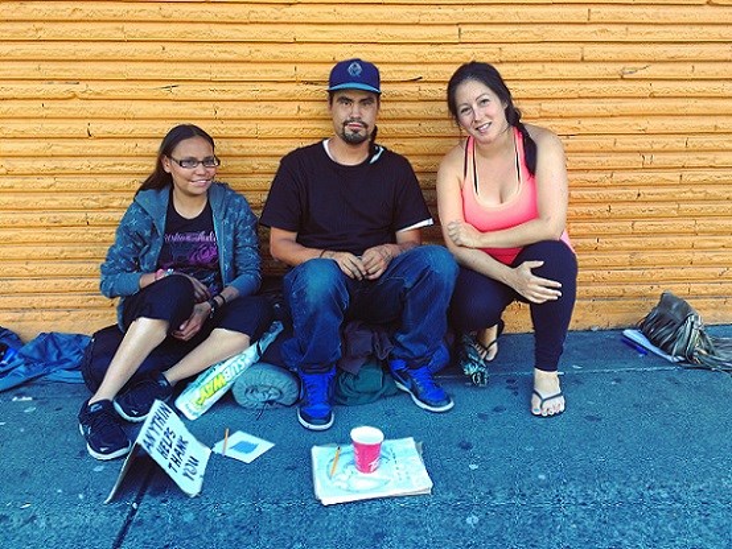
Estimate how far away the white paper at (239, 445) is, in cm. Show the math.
Edges: (212, 450), (274, 444)
Real size ≈ 27.1 cm
Size in the image = √((274 - 212)² + (450 - 444)²) = 62 px
Focal length ≈ 670 px
Depth = focal length · real size / size in the image = 670 · 27.1 / 62 = 292.9 cm
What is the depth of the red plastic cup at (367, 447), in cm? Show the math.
Edges: (367, 425), (367, 473)
Real size ≈ 18.2 cm
Size in the image = 473 - 425 = 48 px
Depth = focal length · real size / size in the image = 670 · 18.2 / 48 = 254.0 cm
